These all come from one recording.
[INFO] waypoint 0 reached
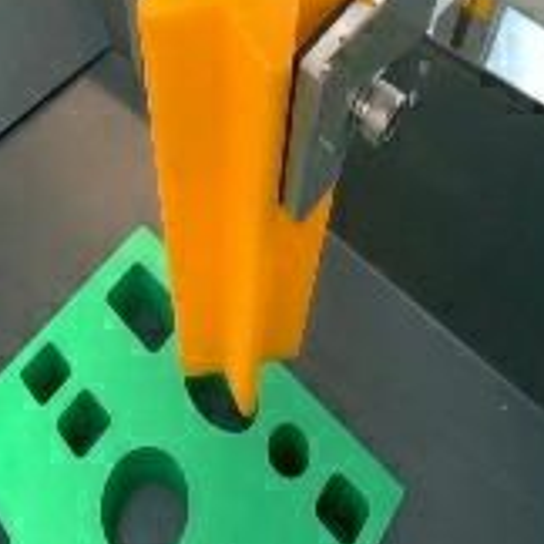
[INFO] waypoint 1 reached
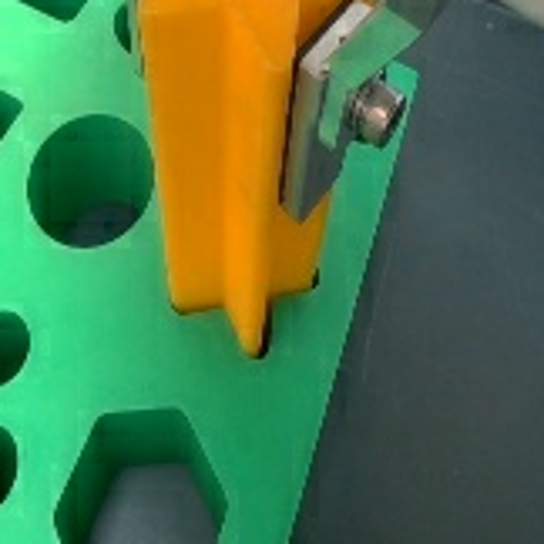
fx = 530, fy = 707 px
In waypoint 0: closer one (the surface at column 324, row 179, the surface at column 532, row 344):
The surface at column 324, row 179
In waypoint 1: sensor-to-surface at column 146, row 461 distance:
20.5 centimetres
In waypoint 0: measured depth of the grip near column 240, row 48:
11.2 centimetres
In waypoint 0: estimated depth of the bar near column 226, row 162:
14.4 centimetres
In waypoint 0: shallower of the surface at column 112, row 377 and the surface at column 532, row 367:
The surface at column 112, row 377
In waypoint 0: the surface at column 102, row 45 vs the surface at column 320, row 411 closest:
The surface at column 320, row 411
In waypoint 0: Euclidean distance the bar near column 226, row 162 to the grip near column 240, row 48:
3.5 centimetres
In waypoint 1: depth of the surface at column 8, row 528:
15.0 centimetres
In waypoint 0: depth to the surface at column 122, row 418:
32.7 centimetres
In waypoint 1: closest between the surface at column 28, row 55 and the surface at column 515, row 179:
The surface at column 28, row 55
